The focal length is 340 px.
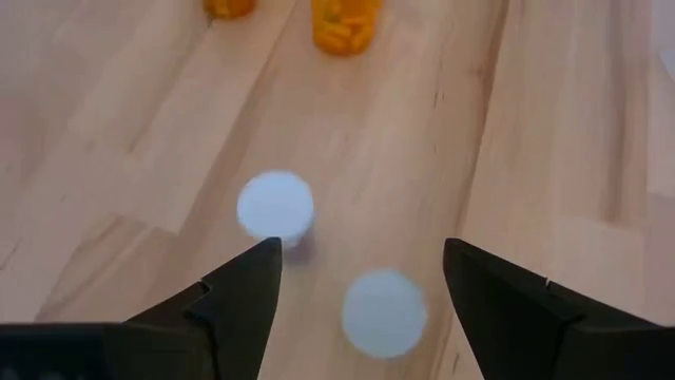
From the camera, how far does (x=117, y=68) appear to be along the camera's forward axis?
21.3cm

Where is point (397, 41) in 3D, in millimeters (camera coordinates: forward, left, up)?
(221, -40, 97)

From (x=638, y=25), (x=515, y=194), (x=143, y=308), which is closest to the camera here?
(x=143, y=308)

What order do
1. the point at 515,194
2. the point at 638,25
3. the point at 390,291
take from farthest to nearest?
the point at 638,25, the point at 515,194, the point at 390,291

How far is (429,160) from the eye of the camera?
19.3 centimetres

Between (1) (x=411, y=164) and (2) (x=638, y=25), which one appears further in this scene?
(2) (x=638, y=25)

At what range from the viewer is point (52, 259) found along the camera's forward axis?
0.17 meters

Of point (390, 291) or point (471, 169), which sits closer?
point (390, 291)

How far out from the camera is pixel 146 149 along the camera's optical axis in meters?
0.19

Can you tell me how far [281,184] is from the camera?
4.79 inches

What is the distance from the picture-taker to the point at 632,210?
0.18m

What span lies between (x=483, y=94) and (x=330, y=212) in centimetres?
11.9

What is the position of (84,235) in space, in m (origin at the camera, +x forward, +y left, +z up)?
(0.177, 0.130, -0.023)

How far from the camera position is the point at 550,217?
0.597 ft

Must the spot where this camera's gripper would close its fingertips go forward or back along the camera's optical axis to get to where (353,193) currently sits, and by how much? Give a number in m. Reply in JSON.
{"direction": "forward", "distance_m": 0.077}

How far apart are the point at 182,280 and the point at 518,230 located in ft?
0.57

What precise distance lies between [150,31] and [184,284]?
16.7 centimetres

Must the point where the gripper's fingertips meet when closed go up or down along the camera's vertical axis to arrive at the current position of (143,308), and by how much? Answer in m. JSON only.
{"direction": "down", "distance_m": 0.038}

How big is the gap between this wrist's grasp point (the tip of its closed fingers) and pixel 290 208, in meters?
0.03

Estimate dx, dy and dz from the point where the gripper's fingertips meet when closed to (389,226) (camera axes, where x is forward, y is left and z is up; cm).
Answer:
(7.1, -1.8, 0.1)

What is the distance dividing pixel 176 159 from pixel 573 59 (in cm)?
25.2

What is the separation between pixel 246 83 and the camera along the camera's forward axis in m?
0.21

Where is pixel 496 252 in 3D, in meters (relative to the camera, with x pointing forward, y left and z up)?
(0.176, -0.083, -0.031)

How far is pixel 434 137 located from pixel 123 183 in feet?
0.57

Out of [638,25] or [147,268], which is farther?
[638,25]

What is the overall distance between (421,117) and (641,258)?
0.443 ft

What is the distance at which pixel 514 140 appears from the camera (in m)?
0.20
